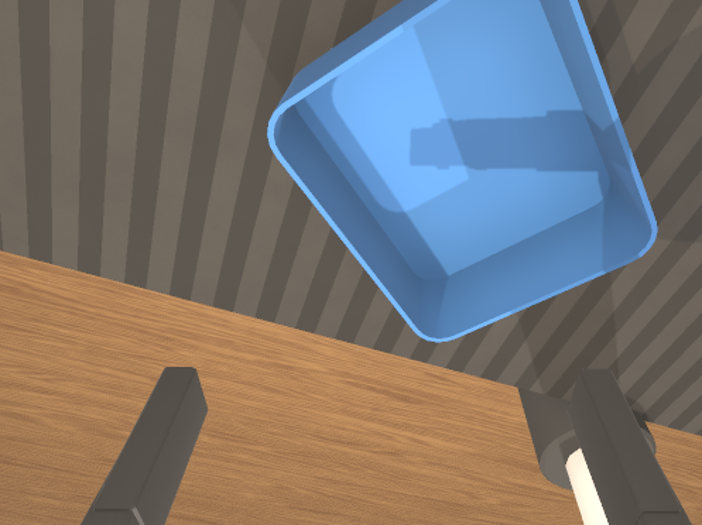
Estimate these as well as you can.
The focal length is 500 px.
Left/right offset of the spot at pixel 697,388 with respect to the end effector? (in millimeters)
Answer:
231mm to the right.
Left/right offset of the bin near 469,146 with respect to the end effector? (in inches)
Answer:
1.7in to the right.
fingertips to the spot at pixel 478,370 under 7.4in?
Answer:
No.
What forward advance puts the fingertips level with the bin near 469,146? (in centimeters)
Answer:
~16.3cm.
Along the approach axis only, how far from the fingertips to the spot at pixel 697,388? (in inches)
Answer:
~6.7in.
